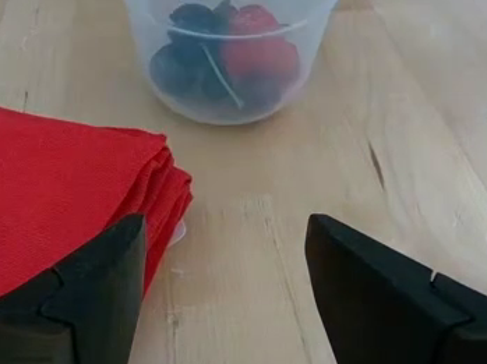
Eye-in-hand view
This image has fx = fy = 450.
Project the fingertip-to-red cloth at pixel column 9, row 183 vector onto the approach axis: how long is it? 47 mm.
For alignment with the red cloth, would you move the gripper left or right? Left.
